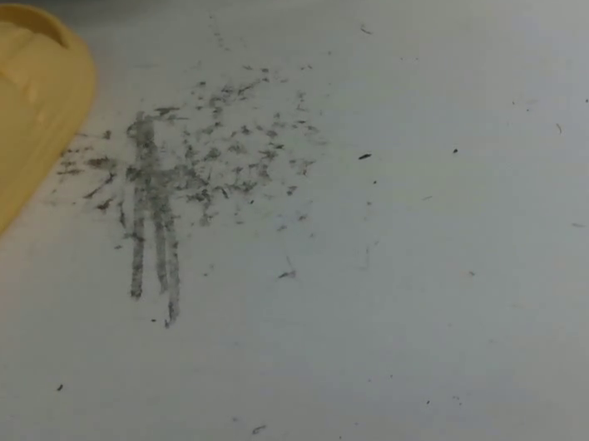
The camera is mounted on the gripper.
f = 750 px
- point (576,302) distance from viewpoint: 26.2 centimeters.
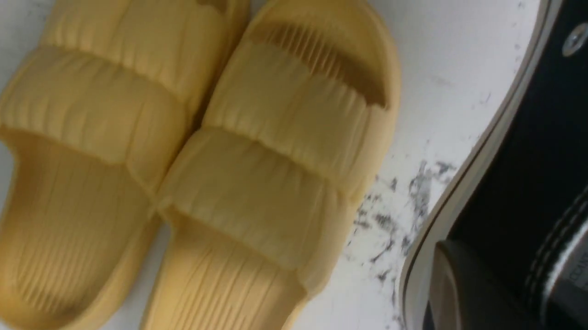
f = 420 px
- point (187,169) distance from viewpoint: 20.4 centimeters.
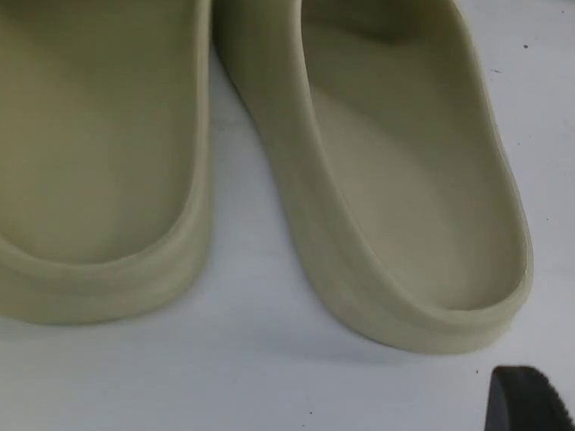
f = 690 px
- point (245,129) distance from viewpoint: 28.9 centimeters.
